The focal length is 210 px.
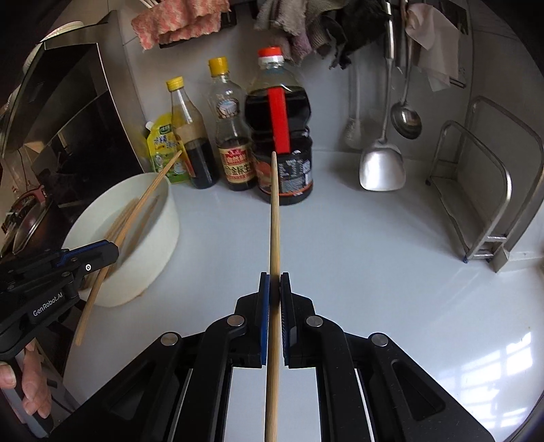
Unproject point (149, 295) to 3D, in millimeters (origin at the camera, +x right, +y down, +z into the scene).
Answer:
(-189, 98, 270)

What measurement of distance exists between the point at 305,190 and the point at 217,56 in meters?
0.326

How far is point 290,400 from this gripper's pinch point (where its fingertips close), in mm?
145

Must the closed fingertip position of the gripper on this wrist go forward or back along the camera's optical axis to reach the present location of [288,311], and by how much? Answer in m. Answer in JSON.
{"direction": "back", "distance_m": 0.042}

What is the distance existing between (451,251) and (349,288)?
0.672 ft

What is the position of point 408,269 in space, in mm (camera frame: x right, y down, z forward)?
(193, 54, 251)

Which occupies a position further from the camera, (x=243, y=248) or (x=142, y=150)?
(x=142, y=150)

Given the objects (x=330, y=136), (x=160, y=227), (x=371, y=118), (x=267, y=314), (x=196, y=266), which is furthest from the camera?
(x=330, y=136)

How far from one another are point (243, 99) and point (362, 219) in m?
0.284

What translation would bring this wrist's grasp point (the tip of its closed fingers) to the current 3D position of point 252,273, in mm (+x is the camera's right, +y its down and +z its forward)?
(-30, 21, 153)

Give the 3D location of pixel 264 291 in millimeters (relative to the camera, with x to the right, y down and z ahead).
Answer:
(-5, 30, 102)

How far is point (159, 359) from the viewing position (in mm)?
54

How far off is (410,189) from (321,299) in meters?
0.307

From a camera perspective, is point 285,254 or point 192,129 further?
point 192,129

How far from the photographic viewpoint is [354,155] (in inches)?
15.70

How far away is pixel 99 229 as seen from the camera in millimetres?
363

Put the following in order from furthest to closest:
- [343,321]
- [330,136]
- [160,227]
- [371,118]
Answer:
[330,136] → [371,118] → [160,227] → [343,321]

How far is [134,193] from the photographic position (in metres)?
0.400

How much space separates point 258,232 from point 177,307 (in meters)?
0.170

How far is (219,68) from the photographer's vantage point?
0.248m

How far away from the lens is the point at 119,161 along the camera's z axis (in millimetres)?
404

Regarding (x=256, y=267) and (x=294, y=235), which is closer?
(x=256, y=267)

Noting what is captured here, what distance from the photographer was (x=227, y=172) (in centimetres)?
38.0

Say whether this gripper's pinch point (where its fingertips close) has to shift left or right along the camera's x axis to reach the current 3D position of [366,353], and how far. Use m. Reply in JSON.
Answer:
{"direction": "right", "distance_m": 0.035}

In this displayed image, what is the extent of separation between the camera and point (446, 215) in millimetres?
305

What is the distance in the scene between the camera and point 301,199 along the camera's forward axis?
0.362m

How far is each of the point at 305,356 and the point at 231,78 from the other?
443mm
